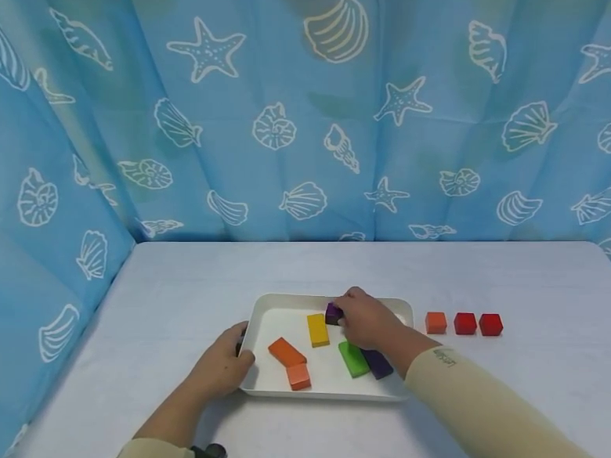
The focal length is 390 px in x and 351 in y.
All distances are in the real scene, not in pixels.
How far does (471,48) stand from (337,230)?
461 millimetres

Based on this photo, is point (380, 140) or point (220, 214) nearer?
point (380, 140)

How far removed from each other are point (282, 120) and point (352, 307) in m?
0.359

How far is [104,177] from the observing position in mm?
815

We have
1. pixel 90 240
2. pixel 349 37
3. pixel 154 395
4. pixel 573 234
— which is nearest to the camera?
pixel 349 37

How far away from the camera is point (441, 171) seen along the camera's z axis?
704 millimetres

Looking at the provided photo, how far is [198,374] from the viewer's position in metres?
0.526

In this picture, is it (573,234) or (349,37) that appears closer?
(349,37)

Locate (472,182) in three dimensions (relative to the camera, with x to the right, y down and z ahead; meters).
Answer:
(0.318, -0.099, 0.708)

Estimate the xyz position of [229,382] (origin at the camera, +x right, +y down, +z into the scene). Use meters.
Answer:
(-0.102, 0.233, 0.543)

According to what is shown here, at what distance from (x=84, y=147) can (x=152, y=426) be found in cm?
56.2

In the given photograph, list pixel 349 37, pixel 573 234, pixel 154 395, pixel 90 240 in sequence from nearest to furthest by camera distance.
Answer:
pixel 349 37, pixel 154 395, pixel 90 240, pixel 573 234

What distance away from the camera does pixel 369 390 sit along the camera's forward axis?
1.904 ft

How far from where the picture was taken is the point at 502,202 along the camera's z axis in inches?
29.14

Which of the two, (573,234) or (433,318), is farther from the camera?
(573,234)

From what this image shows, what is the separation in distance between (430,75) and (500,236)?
42.2 cm

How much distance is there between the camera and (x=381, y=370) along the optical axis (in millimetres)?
579

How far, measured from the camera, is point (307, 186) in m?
0.762

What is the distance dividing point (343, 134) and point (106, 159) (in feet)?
1.465

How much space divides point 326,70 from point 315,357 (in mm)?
493

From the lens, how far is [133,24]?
590mm

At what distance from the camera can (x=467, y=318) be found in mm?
638

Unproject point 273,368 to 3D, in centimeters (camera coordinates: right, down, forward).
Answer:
(-4.8, 23.9, 60.8)
